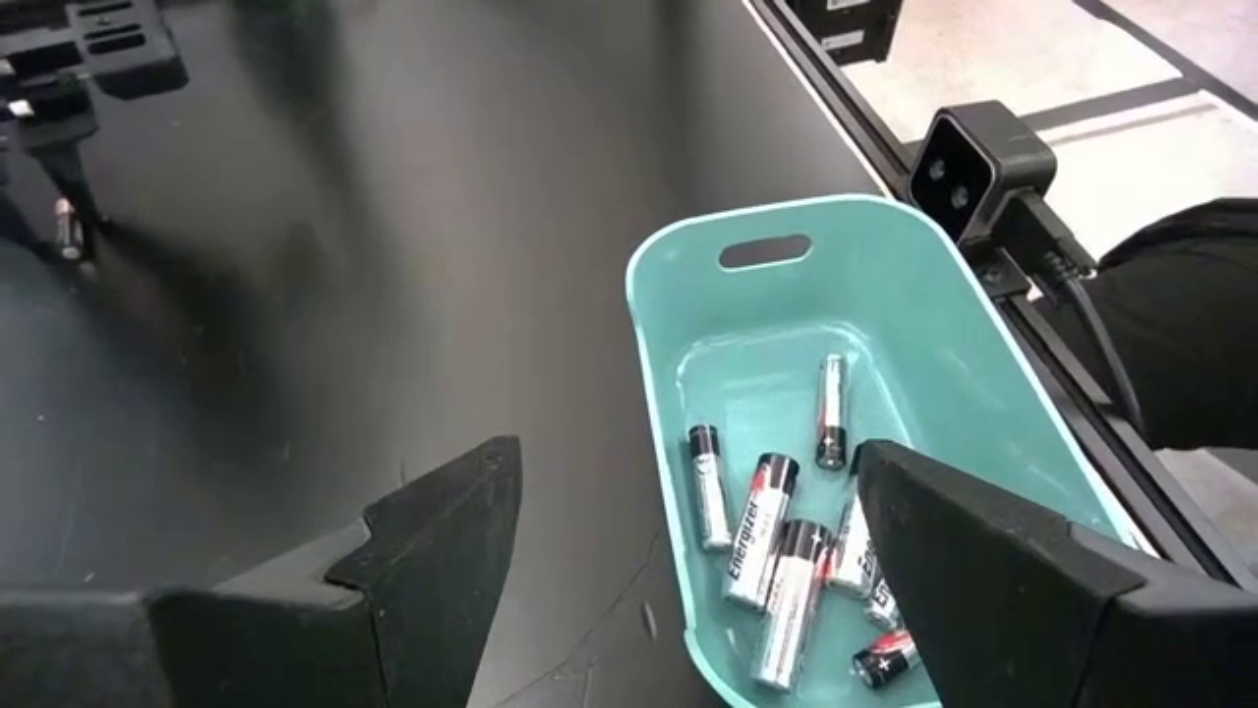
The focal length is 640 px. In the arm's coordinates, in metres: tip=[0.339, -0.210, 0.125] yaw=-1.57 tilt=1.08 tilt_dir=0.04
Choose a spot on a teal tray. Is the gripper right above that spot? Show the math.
Teal tray: pixel (649, 317)
Spot straight below the gripper: (695, 613)
Error right in the picture ≈ -0.010 m
Error up in the picture ≈ 0.104 m
Picture right, in the arm's axes = (cos(yaw), sin(yaw)) = (cos(-1.57), sin(-1.57)) = (0.001, -1.000)
Picture up, in the arm's axes = (-sin(yaw), cos(yaw)) = (1.000, 0.001)
Move = error right · picture right + error up · picture up = -0.010 · (0.001, -1.000) + 0.104 · (1.000, 0.001) = (0.104, 0.010) m
New position = tip + move = (0.339, -0.210) + (0.104, 0.010) = (0.443, -0.200) m
Length of the move = √(0.104² + 0.010²) = 0.104 m
Lined up (within 0.02 m)? 0.104 ≥ 0.02, so no
